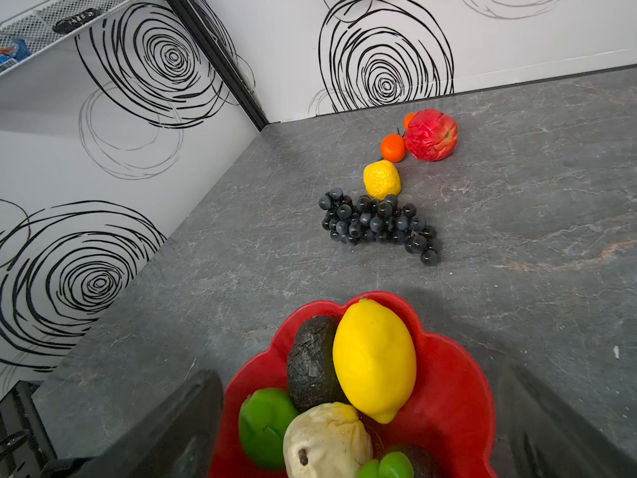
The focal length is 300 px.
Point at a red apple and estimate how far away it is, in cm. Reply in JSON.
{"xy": [432, 128], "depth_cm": 41.3}
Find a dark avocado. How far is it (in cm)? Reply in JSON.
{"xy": [311, 375], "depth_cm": 25.7}
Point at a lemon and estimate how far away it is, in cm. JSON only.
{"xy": [373, 341], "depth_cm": 23.7}
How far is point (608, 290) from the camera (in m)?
0.258
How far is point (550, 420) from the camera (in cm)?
7.4
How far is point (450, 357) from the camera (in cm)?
23.4
